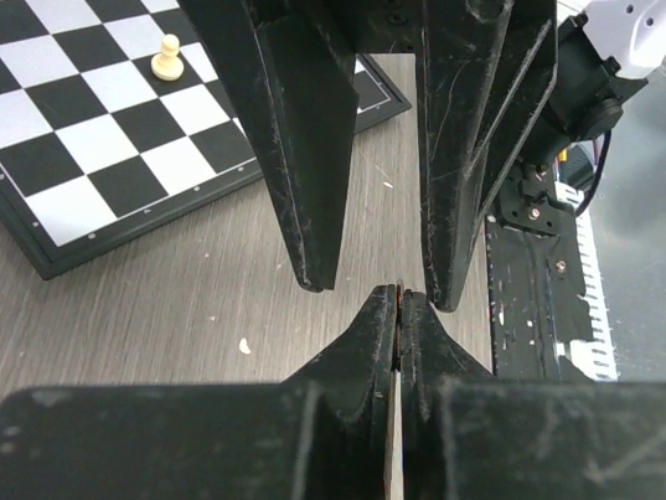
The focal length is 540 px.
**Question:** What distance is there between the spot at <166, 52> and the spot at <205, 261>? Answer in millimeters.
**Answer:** 148 mm

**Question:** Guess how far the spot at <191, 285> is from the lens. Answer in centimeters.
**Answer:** 36.7 cm

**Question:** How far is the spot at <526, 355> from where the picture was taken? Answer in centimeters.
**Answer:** 42.7 cm

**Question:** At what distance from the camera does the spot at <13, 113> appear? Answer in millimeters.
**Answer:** 355 mm

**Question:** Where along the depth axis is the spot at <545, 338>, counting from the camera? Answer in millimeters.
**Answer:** 441 mm

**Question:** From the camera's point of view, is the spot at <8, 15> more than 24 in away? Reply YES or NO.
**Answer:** NO

